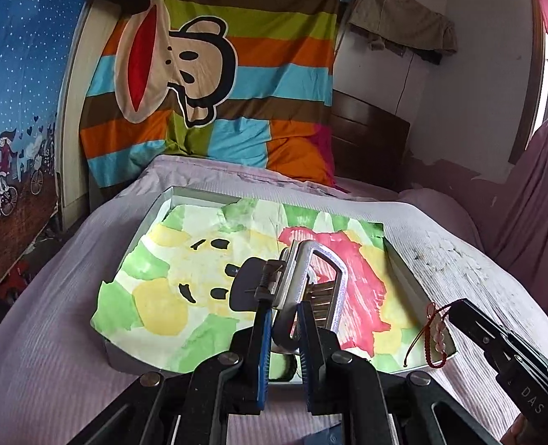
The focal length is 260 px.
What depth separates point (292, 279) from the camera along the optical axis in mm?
128

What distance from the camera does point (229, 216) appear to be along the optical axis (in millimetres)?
342

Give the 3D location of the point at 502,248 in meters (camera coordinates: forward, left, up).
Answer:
(0.771, -0.981, -0.087)

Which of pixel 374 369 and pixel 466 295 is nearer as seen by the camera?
pixel 374 369

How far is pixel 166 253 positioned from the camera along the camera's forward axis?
254 mm

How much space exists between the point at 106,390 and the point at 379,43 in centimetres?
182.6

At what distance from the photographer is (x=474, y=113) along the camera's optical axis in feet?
3.379

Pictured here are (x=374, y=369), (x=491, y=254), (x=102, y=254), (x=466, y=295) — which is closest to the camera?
(x=374, y=369)

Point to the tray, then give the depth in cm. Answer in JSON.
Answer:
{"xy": [407, 282], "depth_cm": 32.6}

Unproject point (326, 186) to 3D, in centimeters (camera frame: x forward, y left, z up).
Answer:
(112.6, -23.1, 16.1)

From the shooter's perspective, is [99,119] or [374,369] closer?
[374,369]

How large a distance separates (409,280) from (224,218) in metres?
0.276

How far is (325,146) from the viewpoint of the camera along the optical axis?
139.8 cm

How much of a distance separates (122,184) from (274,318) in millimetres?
1181

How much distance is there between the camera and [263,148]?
45.19 inches

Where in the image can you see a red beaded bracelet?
[432,336]

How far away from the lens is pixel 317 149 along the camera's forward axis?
1.295 meters

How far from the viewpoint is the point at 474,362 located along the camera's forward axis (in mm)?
214

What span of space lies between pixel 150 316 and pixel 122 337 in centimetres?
4.1
